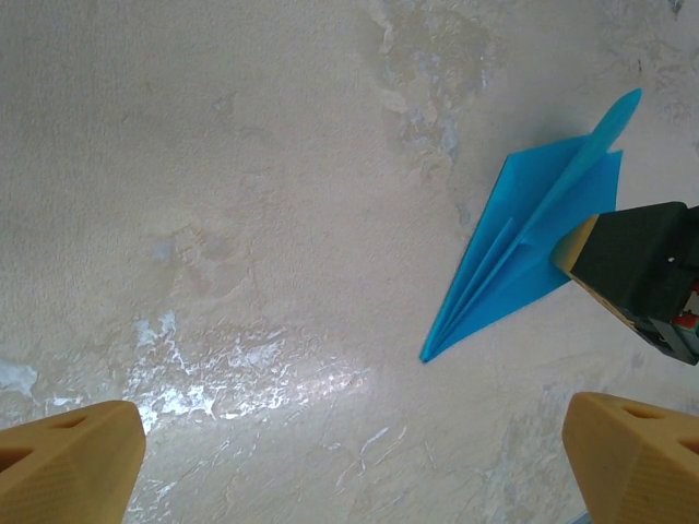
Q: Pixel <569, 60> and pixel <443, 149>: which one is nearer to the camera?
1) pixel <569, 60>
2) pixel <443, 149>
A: 2
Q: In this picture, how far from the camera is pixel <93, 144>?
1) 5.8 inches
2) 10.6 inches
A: 1
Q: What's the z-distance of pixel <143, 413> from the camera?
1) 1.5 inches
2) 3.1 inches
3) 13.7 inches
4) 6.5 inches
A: 4
